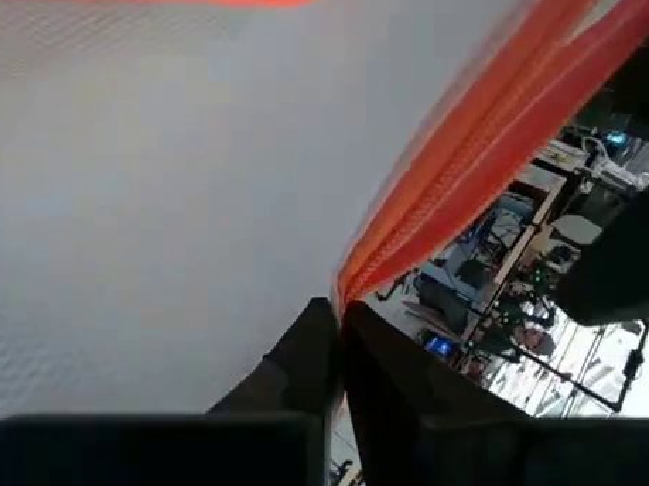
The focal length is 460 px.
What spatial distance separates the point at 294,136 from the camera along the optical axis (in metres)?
0.393

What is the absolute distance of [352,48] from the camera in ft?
1.303

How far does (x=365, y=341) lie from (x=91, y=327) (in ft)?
0.904

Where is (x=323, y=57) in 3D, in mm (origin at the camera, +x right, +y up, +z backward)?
(-2, 149, -368)

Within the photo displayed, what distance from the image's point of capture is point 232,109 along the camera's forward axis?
0.311 meters

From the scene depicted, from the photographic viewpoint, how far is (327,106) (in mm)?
413

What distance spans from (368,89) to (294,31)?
150mm

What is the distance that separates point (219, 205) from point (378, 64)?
8.54 inches

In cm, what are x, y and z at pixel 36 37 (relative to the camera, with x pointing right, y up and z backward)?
(-12.2, 8.7, -18.5)

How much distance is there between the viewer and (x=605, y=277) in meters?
0.114

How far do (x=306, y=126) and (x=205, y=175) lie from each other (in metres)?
0.117

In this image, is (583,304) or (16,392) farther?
(16,392)

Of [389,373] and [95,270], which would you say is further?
[95,270]

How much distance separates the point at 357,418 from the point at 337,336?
1.6cm

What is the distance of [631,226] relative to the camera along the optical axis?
4.93 inches

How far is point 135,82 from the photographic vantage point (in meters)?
0.237

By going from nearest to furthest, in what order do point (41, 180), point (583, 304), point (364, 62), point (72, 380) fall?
point (583, 304) → point (41, 180) → point (72, 380) → point (364, 62)

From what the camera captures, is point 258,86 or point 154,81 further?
point 258,86

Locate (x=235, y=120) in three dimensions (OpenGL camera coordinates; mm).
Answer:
(-63, 86, -318)

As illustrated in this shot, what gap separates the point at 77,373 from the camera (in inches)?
12.12

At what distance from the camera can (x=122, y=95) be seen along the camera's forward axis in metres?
0.233

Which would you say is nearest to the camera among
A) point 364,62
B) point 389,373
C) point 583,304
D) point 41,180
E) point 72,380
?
point 389,373

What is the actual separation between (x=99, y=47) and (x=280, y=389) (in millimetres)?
211
